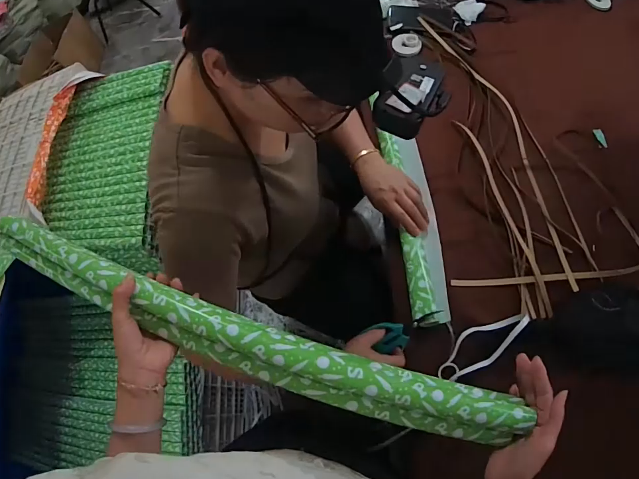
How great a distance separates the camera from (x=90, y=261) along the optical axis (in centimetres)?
42.4

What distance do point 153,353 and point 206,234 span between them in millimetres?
170

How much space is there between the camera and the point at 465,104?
781 mm

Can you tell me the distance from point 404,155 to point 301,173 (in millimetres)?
224

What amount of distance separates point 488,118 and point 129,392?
2.568ft

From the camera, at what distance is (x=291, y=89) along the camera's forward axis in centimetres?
35.9

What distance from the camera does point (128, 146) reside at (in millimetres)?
1000

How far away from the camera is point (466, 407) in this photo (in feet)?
1.204

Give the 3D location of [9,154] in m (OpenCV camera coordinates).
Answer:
(-0.970, -0.248, 0.986)

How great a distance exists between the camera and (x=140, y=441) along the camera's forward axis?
37.2cm

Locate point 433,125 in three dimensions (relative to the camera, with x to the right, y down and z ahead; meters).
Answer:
(0.233, -0.224, 0.775)

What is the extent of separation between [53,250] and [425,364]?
0.571 metres

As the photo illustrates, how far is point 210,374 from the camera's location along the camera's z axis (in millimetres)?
1153

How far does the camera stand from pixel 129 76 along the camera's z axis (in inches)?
43.54

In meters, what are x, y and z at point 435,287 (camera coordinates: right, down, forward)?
(0.193, 0.082, 0.656)

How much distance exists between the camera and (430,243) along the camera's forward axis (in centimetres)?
68.5

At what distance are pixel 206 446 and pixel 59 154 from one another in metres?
0.977

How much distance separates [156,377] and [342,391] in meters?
0.193
